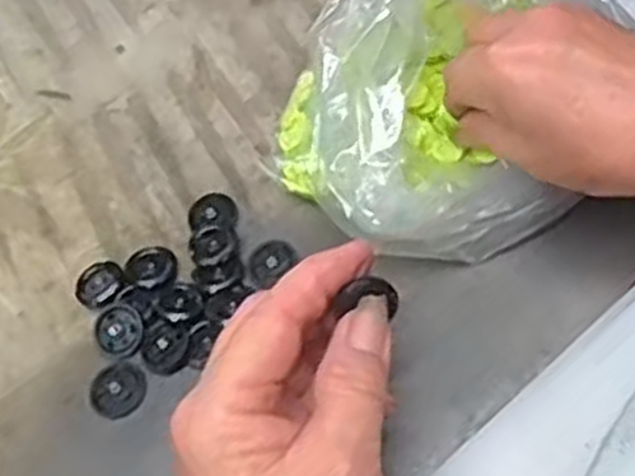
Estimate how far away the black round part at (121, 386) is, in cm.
34.4
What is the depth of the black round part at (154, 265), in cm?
37.0
